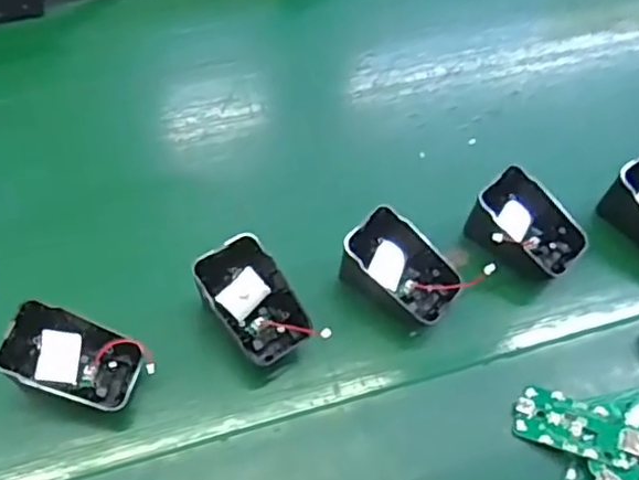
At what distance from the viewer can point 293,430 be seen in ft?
1.161

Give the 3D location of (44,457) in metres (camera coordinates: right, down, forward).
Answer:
(-0.145, 0.114, 0.337)

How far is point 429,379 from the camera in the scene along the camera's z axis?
384mm

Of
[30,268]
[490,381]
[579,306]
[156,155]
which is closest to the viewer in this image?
[490,381]

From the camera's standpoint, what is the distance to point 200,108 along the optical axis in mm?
621

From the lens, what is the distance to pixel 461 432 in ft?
1.212

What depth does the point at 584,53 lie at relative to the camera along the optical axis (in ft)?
1.904

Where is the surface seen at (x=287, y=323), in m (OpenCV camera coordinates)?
(-0.019, 0.047, 0.375)

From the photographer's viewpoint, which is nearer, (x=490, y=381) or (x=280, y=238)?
(x=490, y=381)

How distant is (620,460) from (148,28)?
1.630ft

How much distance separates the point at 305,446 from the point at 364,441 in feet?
0.105

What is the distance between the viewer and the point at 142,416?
0.359 meters

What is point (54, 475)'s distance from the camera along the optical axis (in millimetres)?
329

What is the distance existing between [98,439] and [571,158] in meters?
0.365

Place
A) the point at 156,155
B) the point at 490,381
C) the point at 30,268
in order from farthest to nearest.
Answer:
the point at 156,155, the point at 30,268, the point at 490,381

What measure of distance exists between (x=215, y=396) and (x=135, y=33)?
1.210 ft

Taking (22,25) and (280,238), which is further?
(22,25)

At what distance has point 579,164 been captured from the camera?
49.8 centimetres

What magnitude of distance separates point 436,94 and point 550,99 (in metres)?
0.082

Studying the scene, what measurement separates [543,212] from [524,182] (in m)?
0.022

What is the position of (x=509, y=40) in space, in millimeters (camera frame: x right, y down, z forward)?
(147, -156, 578)

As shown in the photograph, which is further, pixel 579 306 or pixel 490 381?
pixel 579 306

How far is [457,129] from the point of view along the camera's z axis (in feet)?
1.689
